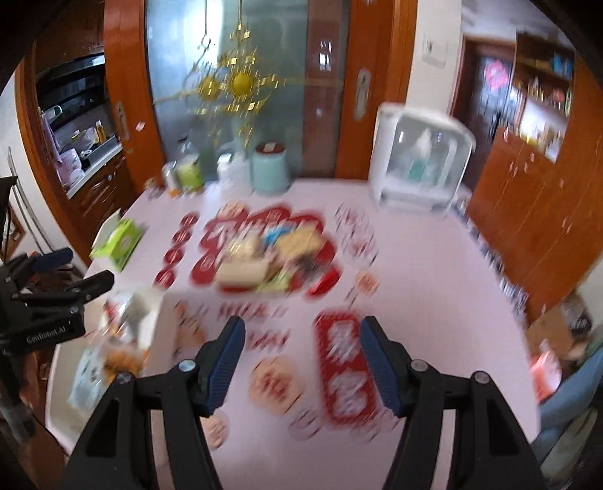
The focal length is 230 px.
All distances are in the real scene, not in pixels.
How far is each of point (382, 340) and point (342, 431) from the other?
0.282 metres

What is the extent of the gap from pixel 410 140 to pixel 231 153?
542mm

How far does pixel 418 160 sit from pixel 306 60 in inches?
16.70

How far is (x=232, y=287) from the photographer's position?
439 mm

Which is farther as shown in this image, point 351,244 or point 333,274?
point 351,244

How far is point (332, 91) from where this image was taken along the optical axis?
540 mm

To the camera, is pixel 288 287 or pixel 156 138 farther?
pixel 156 138

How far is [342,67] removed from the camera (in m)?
0.478

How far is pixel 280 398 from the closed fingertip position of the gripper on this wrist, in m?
0.250

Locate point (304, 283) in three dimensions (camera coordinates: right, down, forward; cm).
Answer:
(0.4, 4.6, 45.0)

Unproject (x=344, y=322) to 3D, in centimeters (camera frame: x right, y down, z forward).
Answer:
(7.5, 11.2, 39.9)

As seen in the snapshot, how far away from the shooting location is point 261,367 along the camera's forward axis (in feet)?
1.107

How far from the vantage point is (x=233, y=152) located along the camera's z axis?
67.3 cm

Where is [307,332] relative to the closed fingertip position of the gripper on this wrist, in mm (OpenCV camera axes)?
(8, 88, 254)

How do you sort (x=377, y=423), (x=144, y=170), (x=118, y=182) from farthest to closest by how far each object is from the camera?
1. (x=118, y=182)
2. (x=144, y=170)
3. (x=377, y=423)

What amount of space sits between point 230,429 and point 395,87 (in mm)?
868

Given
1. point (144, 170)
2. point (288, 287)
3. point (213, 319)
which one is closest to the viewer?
point (213, 319)

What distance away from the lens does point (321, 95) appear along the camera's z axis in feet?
1.818

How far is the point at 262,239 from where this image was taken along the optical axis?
50.4 cm

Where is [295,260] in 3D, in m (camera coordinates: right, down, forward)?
(-0.014, 0.001, 0.470)

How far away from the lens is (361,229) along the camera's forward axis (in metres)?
0.568

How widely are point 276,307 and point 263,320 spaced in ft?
0.117

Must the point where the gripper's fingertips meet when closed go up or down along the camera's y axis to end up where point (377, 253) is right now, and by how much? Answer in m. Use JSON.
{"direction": "up", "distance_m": 0.050}

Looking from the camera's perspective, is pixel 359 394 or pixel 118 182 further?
pixel 118 182

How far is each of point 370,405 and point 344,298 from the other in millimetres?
205

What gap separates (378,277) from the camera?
466 mm

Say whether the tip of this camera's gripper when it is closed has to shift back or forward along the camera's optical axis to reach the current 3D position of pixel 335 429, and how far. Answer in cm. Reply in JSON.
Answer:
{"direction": "forward", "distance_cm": 14.3}
